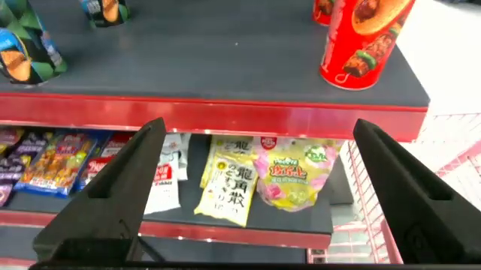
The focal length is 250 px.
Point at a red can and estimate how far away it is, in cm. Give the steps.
Location: (368, 19)
Edge pixels: (328, 32), (393, 47)
Span in pixels = sqrt((393 - 328)**2 + (47 - 32)**2) = 67 px
Actual span ~ 6.1 cm
Distance from the camera = focal length * actual span / span in pixels = 250 * 6.1 / 67 = 22.8 cm
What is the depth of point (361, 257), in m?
0.95
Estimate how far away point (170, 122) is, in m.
0.29
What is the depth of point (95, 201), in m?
0.08
